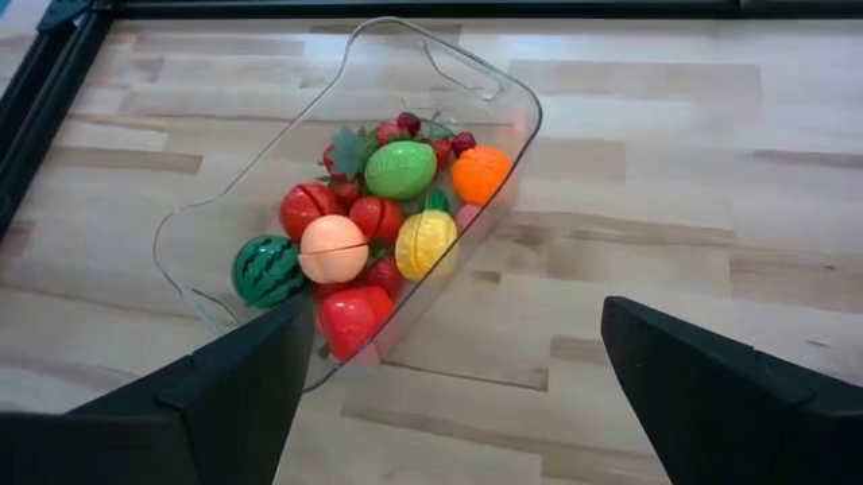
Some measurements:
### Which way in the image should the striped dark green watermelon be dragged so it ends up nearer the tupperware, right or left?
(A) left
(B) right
B

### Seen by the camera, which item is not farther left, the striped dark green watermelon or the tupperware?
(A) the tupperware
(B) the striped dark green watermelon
A

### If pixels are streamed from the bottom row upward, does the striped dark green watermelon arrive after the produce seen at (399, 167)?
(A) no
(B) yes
A

